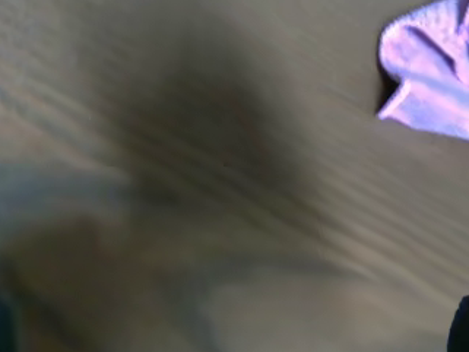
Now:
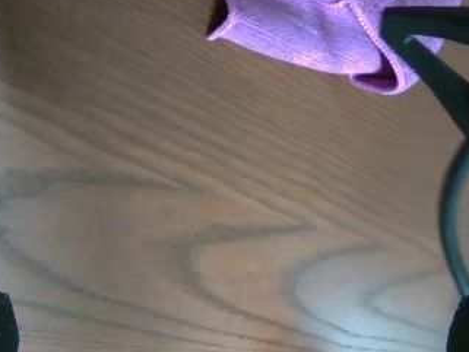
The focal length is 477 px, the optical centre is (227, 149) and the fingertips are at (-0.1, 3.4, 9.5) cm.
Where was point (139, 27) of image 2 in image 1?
[317, 108]
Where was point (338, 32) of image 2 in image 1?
out of view
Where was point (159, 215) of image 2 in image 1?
[363, 315]
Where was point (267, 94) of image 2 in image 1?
[442, 176]
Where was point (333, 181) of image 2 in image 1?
out of view
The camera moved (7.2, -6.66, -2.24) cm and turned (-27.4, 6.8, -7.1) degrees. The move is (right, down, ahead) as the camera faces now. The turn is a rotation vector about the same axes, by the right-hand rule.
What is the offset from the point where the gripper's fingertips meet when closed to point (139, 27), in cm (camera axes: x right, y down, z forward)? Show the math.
Same point in image 1: (317, 108)
Lens distortion: small
Without the rotation = (317, 108) rotated by (27.4, -6.8, 7.1) degrees = (289, -138)
Shift in y = -138 - 27 = -165 px
Pixels from centre = -138 - 149 = -287 px
Depth = (focal length · move down - pixels from centre · move ahead) / shift = (477 · (-6.66) - (-287) · (-2.24)) / (-165) = (-3176.82 - 642.88) / (-165) = -3819.7 / (-165) = 23.1 cm
Right of the camera = (x - centre x) · depth / focal length = (139 - 227) · 23.1 / 477 = -4.3 cm
Down from the camera = (y - centre y) · depth / focal length = (27 - 149) · 23.1 / 477 = -5.9 cm
Offset = (right, down, depth) - fingertips = (-4.3, -5.9, 23.1) - (-0.1, 3.4, 9.5) = (-4.2, -9.3, 13.6) cm
Would the fingertips close on that exact spot? no
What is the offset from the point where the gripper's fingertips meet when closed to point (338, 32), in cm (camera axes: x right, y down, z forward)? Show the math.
Same point in image 1: out of view, so can't triangulate
Depth by eye ≈ 28.3 cm
Right of the camera = (x - centre x) · depth / focal length = (338 - 227) · 28.3 / 477 = 6.6 cm
Down from the camera = (y - centre y) · depth / focal length = (32 - 149) · 28.3 / 477 = -6.9 cm
Offset = (right, down, depth) - fingertips = (6.6, -6.9, 28.3) - (-0.1, 3.4, 9.5) = (6.7, -10.3, 18.8) cm
Would the fingertips close on that exact spot? no
